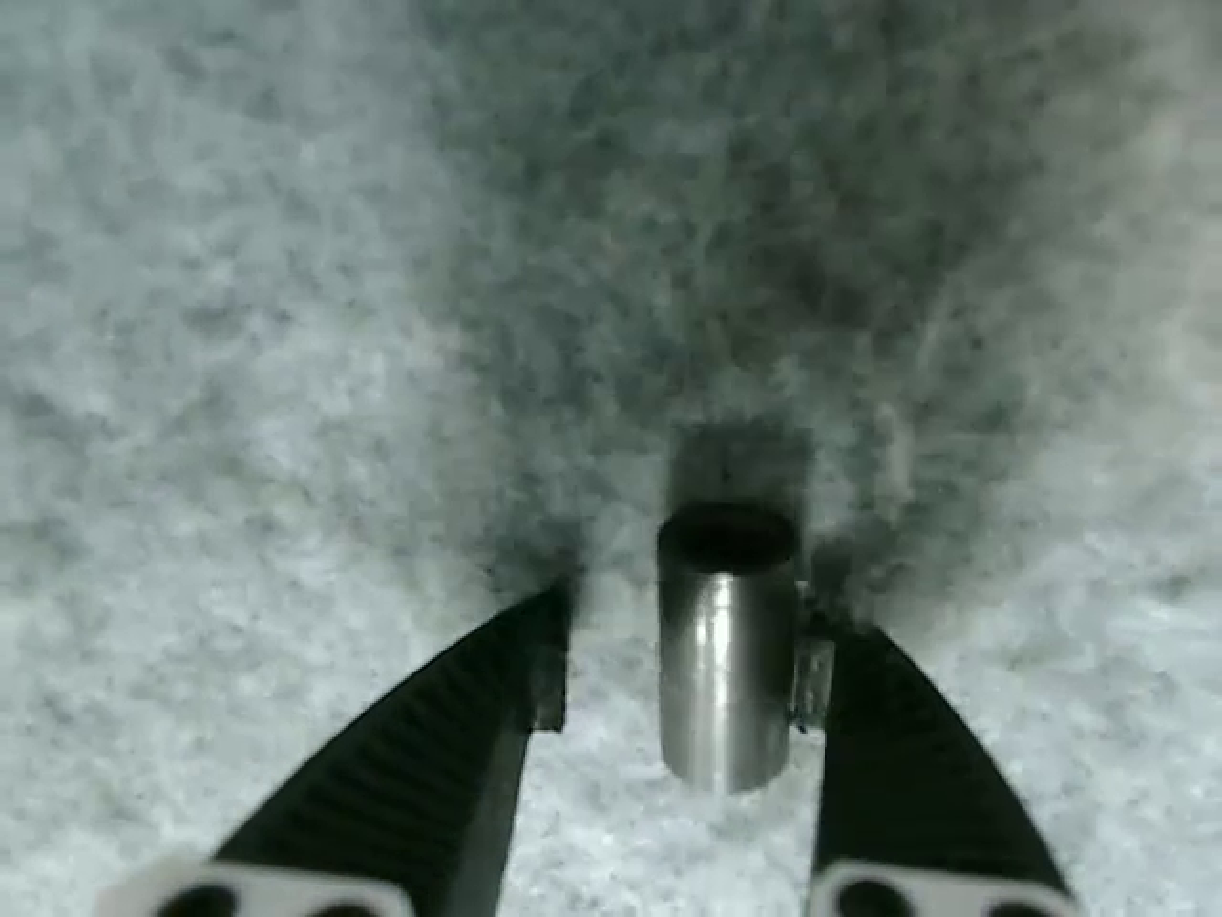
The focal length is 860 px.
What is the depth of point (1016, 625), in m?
0.123
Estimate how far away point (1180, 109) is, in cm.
9.8
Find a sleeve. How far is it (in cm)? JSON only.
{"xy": [726, 652], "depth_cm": 10.6}
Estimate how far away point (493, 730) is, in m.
0.098
